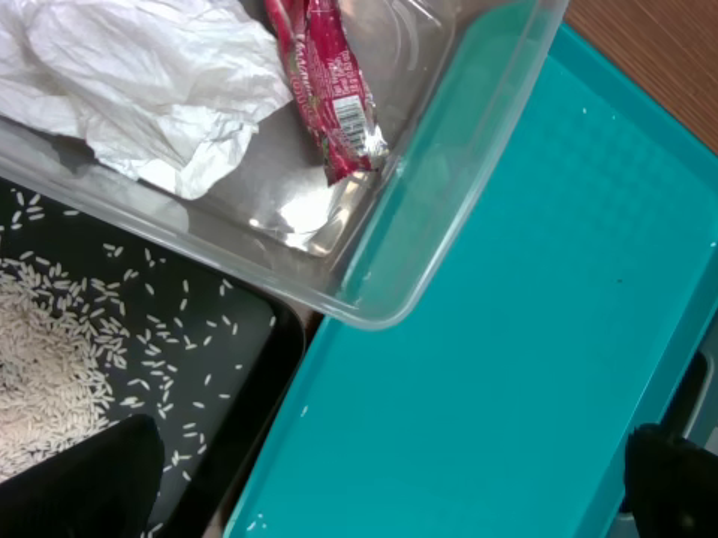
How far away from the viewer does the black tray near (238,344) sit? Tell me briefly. That's 11.1 inches.
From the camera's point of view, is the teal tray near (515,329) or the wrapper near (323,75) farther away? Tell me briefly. The teal tray is farther.
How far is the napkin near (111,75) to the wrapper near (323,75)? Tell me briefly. The distance is about 3.6 inches.
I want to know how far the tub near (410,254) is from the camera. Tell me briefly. It's about 8.4 inches away.
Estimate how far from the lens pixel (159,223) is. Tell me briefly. Roughly 7.7 inches from the viewpoint.
